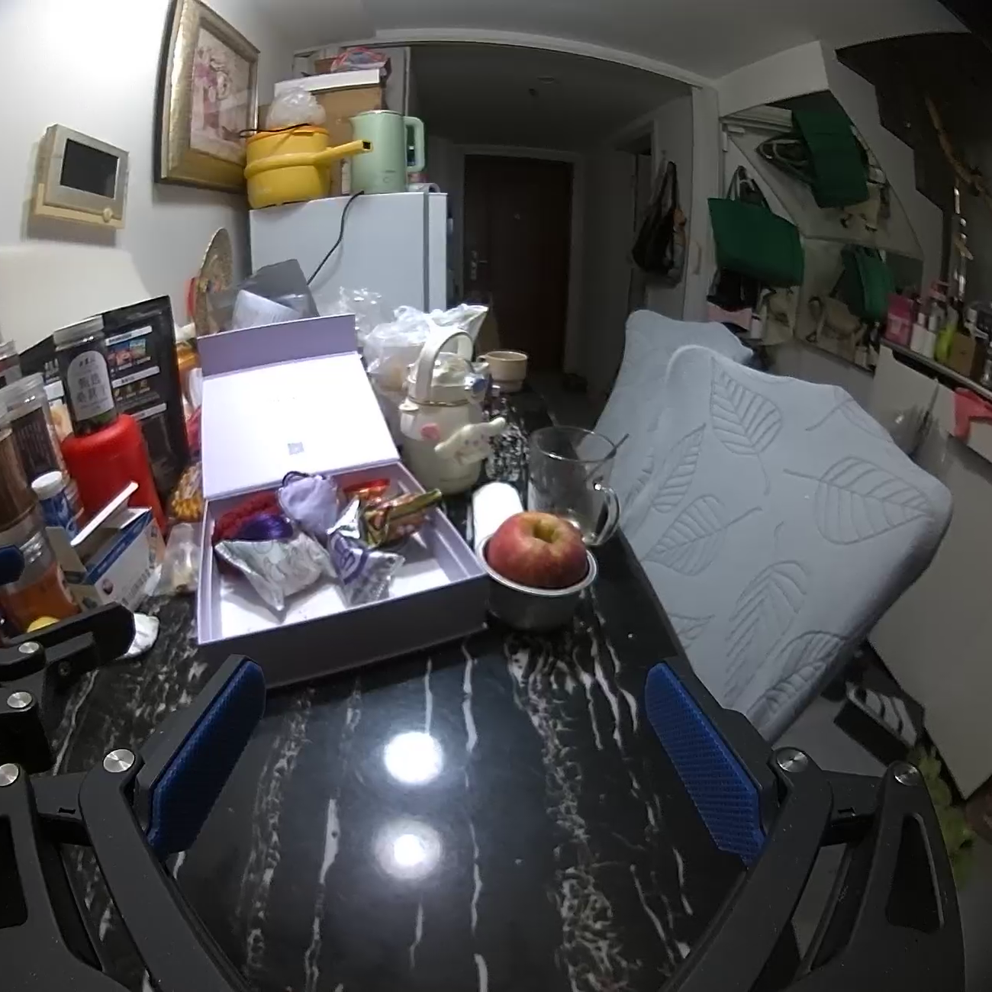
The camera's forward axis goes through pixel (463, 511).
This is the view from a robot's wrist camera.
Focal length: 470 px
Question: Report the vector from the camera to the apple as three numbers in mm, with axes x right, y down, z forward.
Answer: [59, 21, 342]

